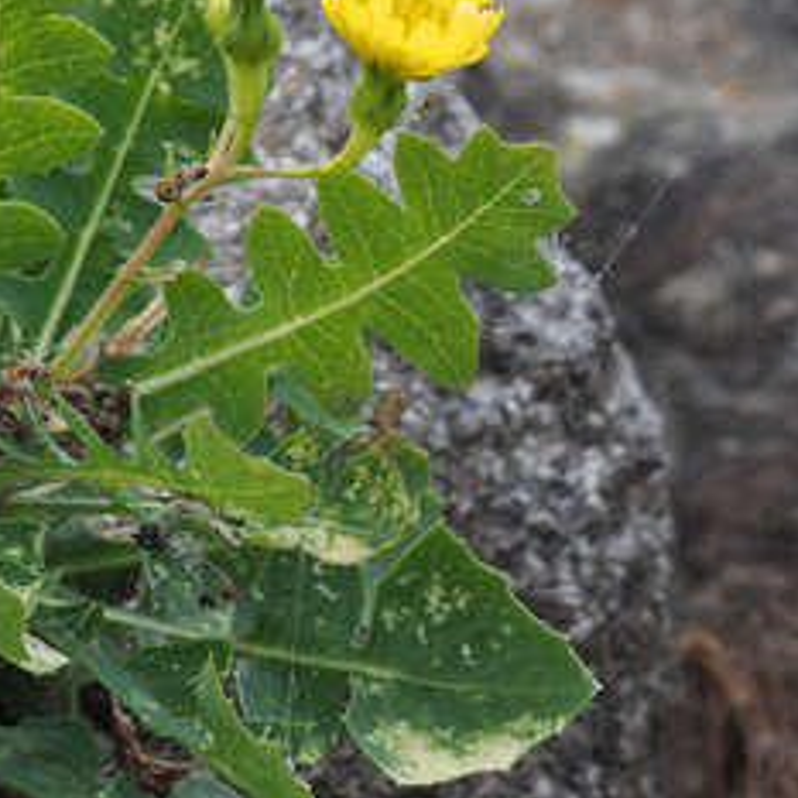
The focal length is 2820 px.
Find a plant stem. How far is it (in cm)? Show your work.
Location: (148, 248)
Edges: (53, 381), (244, 128)
Size in the image = sqrt((244 - 53)^2 + (381 - 128)^2) = 317 px
True size ≈ 5.7 cm
Depth = focal length * true size / size in the image = 2820 * 5.7 / 317 = 50.7 cm
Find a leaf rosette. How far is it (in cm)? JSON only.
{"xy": [8, 426], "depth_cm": 53.9}
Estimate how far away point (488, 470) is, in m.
0.687
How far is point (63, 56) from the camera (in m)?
0.519
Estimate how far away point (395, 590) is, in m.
0.526
